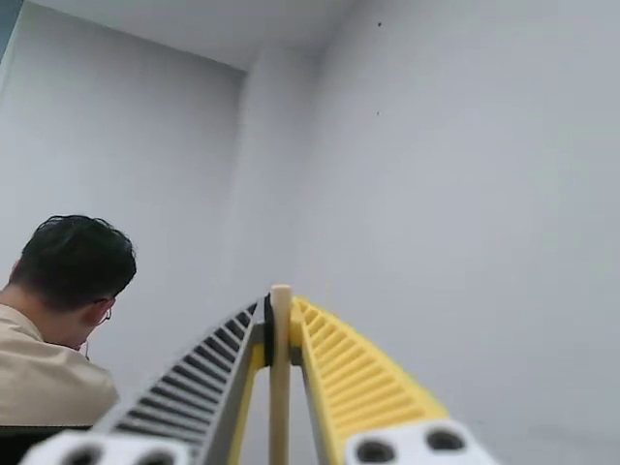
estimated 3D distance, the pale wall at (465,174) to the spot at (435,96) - 25.1 cm
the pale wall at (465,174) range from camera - 91.7 cm
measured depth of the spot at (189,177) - 170.9 cm
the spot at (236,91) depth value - 184.4 cm
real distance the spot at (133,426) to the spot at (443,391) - 89.5 cm
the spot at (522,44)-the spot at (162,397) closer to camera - The spot at (162,397)
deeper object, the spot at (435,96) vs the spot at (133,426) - The spot at (435,96)
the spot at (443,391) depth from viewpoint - 86.6 cm
